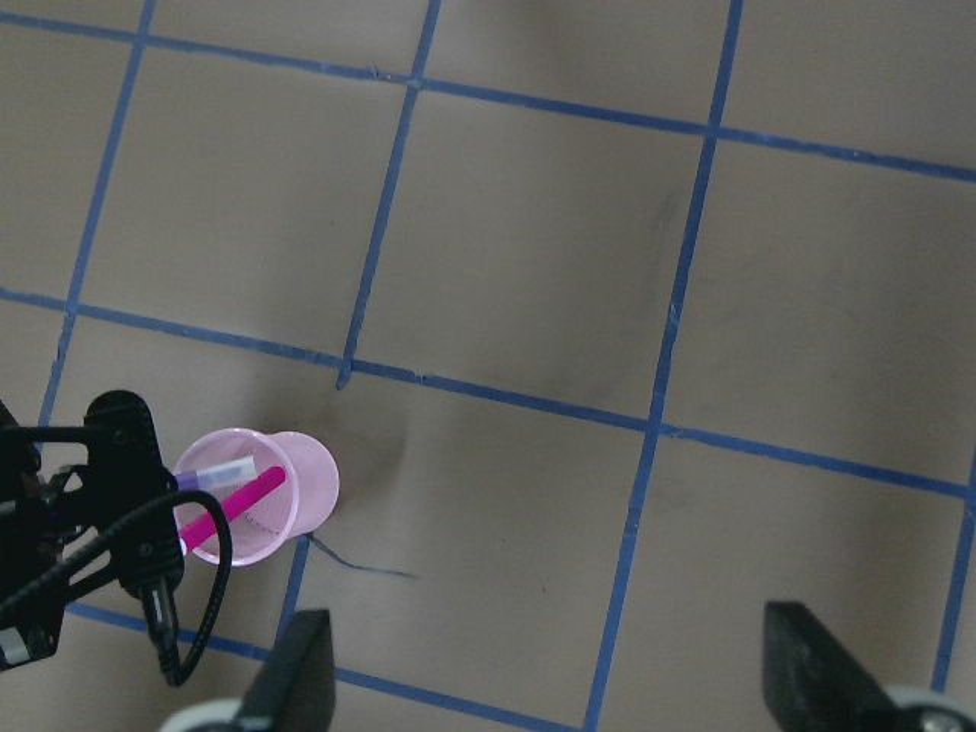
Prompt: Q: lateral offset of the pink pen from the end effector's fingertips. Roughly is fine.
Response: left: 178 mm

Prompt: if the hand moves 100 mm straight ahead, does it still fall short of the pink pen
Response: yes

